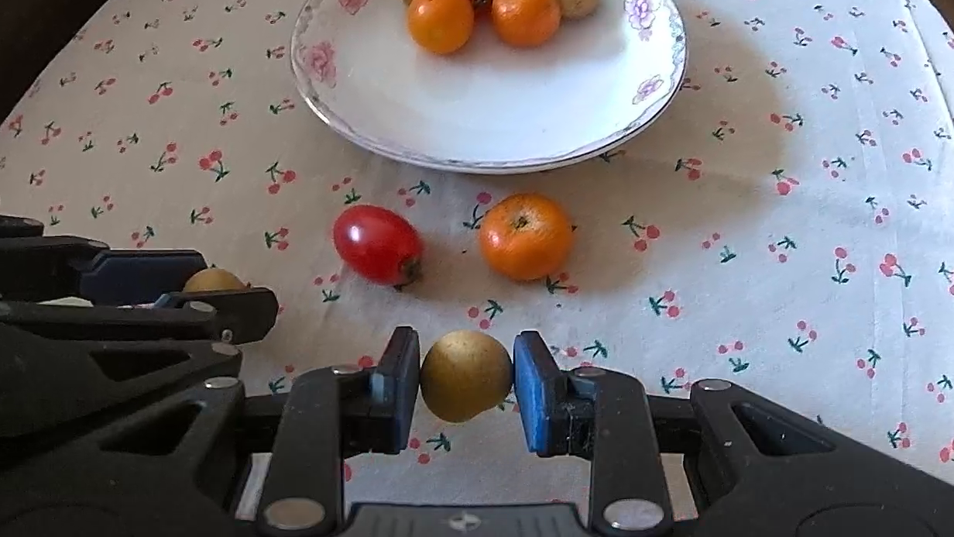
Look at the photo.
Suppose an object were set at the exact midpoint of the orange at pixel 526,237 and the red tomato at pixel 377,245. Would it show up left of the orange at pixel 526,237 in the image?
A) yes B) no
A)

Which way, left or right in the image, would the red tomato at pixel 377,245 be shoved if the orange at pixel 526,237 were pushed straight into it?
A) left B) right
A)

Is the cherry-print cloth at pixel 845,151 less or more of a hazard to an arm working on the left side of the view than to one on the right?
A) more B) less
B)

